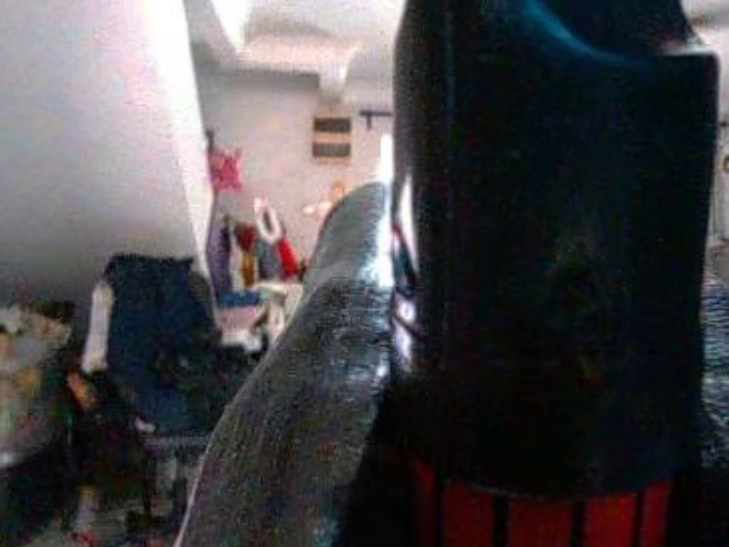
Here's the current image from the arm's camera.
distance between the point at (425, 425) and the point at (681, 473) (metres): 0.019
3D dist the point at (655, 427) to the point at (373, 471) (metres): 0.020
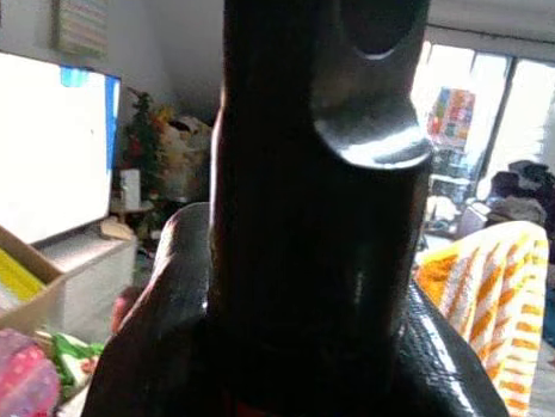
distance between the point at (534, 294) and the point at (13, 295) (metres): 1.012
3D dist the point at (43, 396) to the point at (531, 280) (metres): 0.893
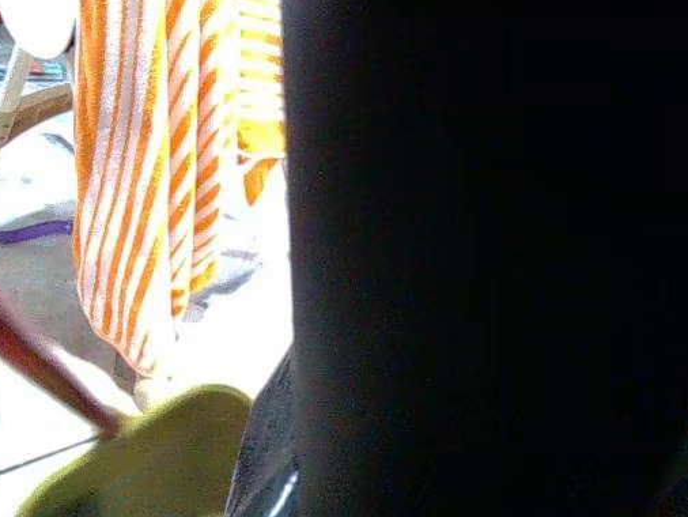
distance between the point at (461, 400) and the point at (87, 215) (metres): 0.935
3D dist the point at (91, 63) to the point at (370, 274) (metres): 0.845
